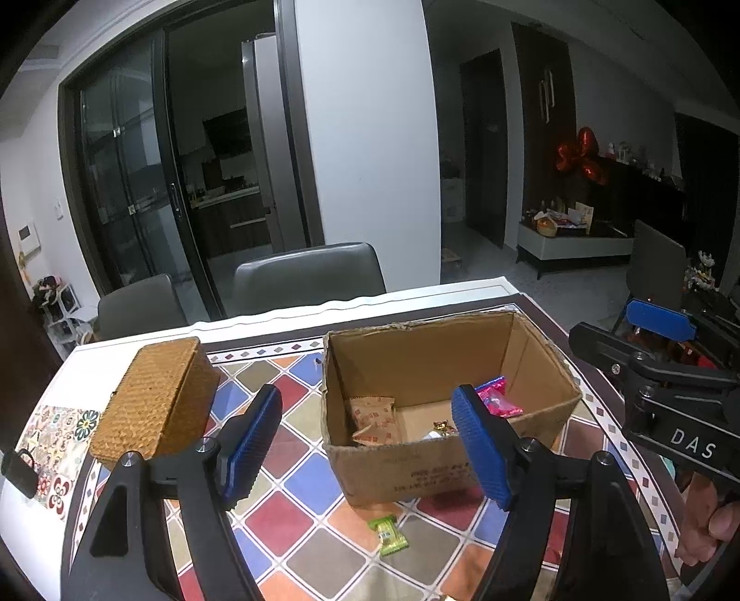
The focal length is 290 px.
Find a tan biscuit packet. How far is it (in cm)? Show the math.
Position in the image: (373, 416)
Edge pixels: (354, 422), (398, 419)
Span in the image = √((398 - 354)² + (422 - 419)²) = 44 px
True span ≈ 5.4 cm
Depth = focal length × true span / span in the image = 290 × 5.4 / 44 = 35.6 cm
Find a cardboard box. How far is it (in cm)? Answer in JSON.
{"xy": [463, 467], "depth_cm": 22.6}
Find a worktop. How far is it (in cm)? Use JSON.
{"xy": [301, 463], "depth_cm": 33.0}
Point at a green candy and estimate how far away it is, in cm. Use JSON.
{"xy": [387, 535], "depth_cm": 23.3}
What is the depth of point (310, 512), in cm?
27.1
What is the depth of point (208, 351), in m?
0.545
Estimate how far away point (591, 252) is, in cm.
195.3
